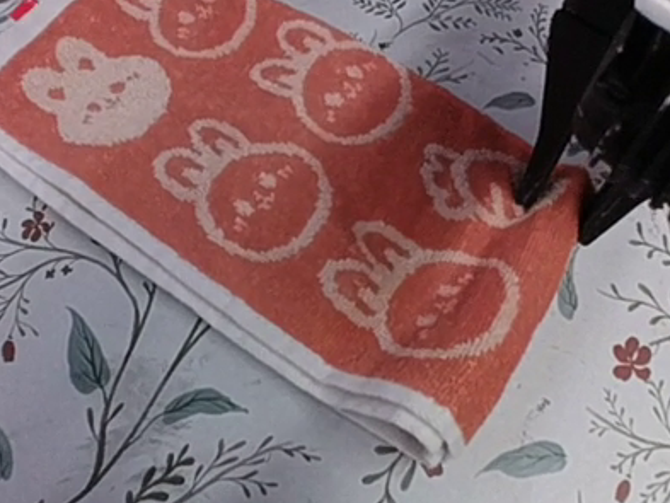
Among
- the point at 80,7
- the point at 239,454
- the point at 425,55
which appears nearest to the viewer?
the point at 239,454

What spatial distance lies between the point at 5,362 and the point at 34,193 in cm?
6.4

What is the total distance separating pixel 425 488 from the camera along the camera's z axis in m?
0.170

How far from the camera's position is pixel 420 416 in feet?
0.509

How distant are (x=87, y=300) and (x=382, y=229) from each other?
0.107m

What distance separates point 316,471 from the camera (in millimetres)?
171

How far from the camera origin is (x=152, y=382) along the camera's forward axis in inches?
7.10

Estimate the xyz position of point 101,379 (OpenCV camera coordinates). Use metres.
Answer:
(-0.078, 0.042, 0.179)

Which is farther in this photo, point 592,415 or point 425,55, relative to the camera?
point 425,55

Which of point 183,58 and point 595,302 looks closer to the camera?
point 595,302

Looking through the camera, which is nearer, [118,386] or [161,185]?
[118,386]

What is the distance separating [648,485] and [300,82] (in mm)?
201

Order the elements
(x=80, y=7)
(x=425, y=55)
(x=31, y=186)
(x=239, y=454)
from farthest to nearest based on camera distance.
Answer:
(x=425, y=55) > (x=80, y=7) > (x=31, y=186) > (x=239, y=454)

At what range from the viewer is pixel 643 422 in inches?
7.21

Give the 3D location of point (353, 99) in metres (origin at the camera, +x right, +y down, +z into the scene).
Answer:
(0.007, -0.059, 0.221)

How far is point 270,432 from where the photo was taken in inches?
6.93

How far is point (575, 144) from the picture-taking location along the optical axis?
23.9 centimetres

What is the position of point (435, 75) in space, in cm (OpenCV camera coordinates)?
(4.5, -7.9, 25.2)

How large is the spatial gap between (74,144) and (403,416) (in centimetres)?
15.4

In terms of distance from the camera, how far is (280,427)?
0.177 meters

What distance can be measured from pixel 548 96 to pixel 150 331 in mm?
152

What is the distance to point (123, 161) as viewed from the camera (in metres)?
0.203

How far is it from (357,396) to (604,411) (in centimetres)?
9.2
